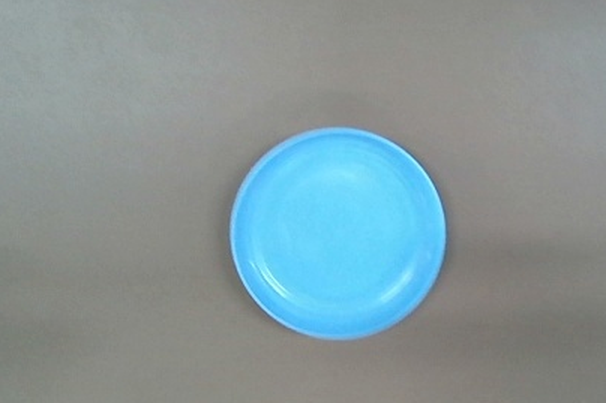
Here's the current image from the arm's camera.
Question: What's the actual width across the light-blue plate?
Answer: To fit around the light-blue plate, the fingers should spread 20.0 cm.

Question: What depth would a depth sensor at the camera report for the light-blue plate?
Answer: The distance from the camera to the light-blue plate is 55.4 cm.

